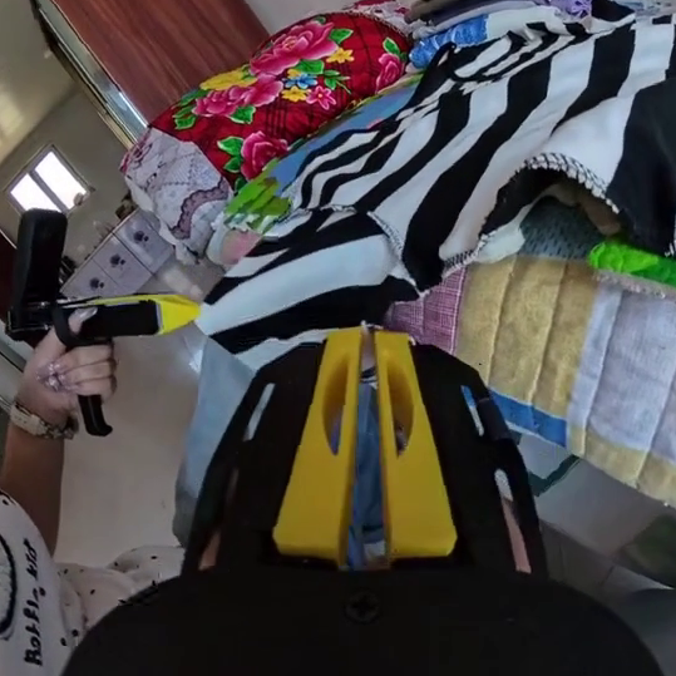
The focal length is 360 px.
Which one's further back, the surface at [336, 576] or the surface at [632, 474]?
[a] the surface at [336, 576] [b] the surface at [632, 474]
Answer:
[b] the surface at [632, 474]
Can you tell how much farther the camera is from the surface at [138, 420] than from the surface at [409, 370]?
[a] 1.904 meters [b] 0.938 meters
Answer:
[a] 1.904 meters
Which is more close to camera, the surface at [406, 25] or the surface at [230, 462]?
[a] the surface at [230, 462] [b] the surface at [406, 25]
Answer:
[a] the surface at [230, 462]
